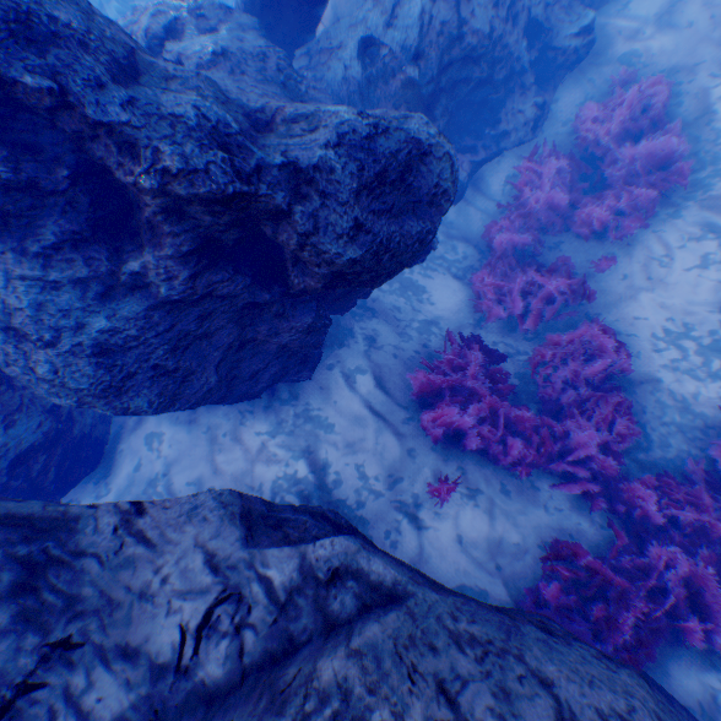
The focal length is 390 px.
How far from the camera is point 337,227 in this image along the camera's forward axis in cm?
392

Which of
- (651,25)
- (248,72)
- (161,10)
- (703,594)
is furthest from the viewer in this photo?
(651,25)

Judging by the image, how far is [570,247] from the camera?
753 cm

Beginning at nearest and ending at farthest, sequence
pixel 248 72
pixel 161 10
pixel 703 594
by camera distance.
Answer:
pixel 703 594 → pixel 248 72 → pixel 161 10

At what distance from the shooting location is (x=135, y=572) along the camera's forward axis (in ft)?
9.56

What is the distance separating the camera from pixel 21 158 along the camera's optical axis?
3.72 metres

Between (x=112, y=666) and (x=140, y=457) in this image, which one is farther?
(x=140, y=457)

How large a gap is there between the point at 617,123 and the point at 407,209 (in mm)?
6265

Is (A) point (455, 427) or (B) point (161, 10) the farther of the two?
(B) point (161, 10)

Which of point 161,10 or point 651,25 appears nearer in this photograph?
point 161,10

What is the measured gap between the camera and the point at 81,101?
3293 millimetres

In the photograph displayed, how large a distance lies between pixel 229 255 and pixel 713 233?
7.82 m

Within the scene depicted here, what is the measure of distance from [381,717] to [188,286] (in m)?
3.97

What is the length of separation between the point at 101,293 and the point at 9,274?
0.80m

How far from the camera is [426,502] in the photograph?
201 inches

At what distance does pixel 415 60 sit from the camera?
6501 mm

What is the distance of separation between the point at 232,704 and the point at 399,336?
5.35 meters

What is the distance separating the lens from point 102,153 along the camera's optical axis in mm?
3676

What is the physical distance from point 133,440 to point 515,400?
21.1 feet

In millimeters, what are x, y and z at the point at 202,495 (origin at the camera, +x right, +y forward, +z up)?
(-1400, 3559, -1202)

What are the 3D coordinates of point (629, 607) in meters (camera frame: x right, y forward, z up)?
(2.85, 4.17, -2.60)

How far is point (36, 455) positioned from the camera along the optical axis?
5.40 m

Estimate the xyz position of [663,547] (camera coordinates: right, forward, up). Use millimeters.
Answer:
(3623, 4677, -2225)
